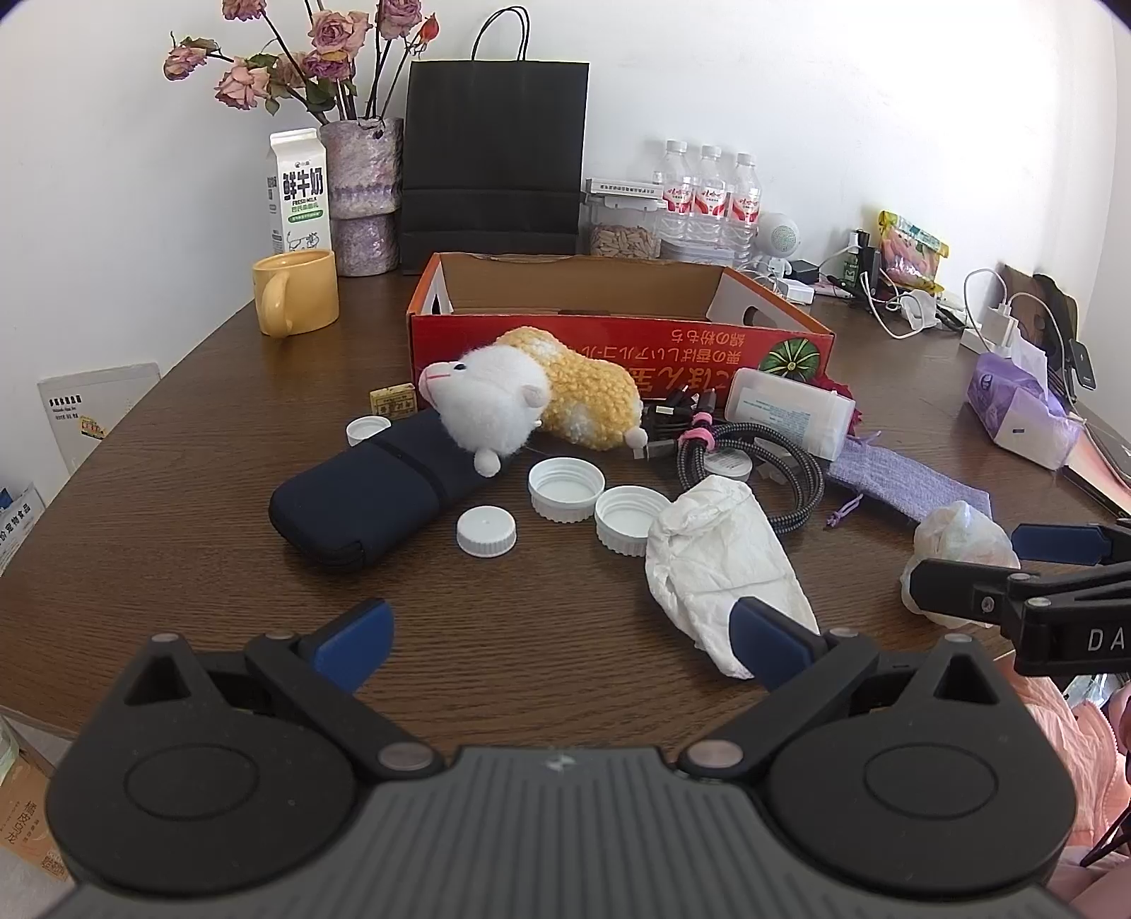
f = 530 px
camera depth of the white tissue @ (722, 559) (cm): 24
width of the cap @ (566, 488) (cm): 4
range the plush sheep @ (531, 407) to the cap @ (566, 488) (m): 0.05
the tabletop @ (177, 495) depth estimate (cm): 27
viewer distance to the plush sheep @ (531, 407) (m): 0.26
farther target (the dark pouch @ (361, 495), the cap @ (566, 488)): cap
